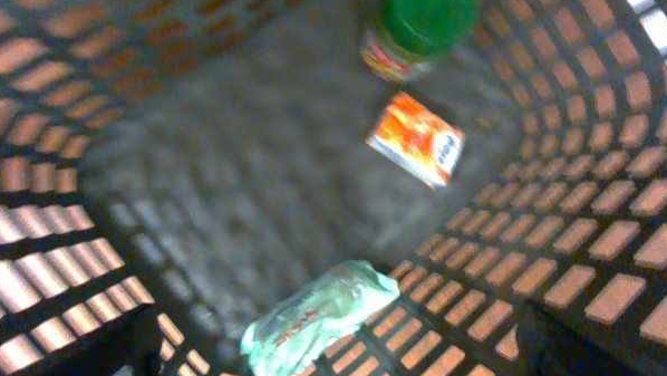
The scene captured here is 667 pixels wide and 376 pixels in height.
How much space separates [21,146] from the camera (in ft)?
0.701

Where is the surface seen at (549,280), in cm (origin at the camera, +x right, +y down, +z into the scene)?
(11.5, 4.9, 18.8)

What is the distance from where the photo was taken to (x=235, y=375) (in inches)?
10.98

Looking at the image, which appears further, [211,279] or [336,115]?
[336,115]

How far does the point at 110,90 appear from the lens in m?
0.243

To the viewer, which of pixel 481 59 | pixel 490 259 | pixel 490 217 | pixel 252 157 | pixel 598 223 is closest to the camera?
pixel 598 223

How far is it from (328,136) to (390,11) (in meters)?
0.112

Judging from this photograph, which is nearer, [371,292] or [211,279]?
[371,292]

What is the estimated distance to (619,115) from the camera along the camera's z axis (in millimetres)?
260

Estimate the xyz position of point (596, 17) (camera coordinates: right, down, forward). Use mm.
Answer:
(185, -120, 249)

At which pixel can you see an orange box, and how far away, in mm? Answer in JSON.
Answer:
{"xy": [417, 138], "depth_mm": 310}

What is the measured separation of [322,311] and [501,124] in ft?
0.824

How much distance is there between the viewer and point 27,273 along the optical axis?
7.31 inches

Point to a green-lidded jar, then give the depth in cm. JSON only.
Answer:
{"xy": [421, 31], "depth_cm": 25.7}

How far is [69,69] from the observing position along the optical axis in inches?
8.05

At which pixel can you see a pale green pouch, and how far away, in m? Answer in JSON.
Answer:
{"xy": [319, 319], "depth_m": 0.249}

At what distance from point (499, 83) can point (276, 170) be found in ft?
0.752

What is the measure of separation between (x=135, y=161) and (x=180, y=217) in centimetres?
5.6

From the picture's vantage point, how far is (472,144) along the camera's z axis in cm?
35.0

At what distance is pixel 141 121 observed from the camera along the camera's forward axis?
0.949ft
